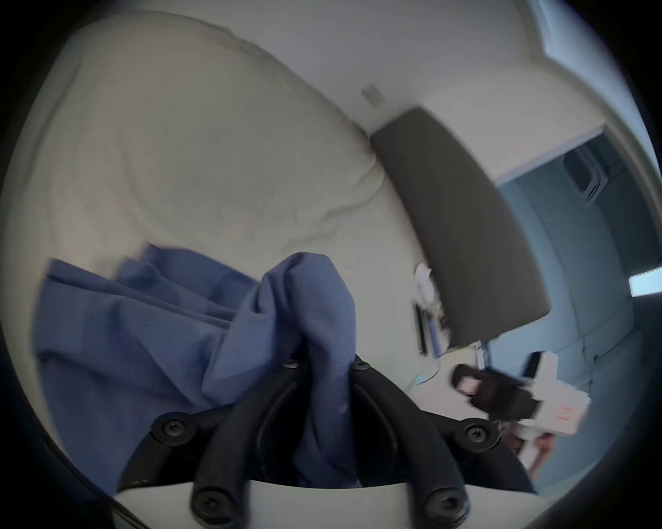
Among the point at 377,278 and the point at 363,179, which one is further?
the point at 363,179

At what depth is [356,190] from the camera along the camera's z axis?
52.5 cm

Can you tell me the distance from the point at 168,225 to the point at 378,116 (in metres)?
1.540

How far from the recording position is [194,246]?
0.489 ft

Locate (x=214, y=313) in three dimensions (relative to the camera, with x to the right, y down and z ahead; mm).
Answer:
(-84, 35, 123)

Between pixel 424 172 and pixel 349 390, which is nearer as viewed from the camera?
pixel 349 390

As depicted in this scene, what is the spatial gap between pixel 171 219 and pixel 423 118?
1.425 metres

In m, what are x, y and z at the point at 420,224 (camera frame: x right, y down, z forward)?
(0.442, -0.205, 0.896)

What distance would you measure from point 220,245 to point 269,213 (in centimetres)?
8.8

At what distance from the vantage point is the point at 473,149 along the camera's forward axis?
2.579 ft

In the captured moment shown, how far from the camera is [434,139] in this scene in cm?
88.6

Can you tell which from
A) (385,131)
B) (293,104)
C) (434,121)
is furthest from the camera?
(385,131)

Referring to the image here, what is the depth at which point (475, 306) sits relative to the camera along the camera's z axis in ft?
2.158

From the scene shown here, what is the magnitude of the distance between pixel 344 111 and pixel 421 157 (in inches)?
25.26

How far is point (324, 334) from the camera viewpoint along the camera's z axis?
8.9cm

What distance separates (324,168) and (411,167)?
2.601 ft

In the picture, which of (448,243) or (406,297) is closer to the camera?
(406,297)

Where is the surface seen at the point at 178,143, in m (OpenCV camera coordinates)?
(-0.183, -0.146, 0.158)

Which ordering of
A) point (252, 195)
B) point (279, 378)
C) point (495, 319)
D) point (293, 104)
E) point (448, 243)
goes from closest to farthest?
1. point (279, 378)
2. point (252, 195)
3. point (293, 104)
4. point (495, 319)
5. point (448, 243)

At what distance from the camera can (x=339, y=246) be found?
336 mm

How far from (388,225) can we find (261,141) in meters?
0.472

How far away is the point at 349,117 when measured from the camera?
1.138 metres

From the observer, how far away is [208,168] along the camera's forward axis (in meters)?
0.186
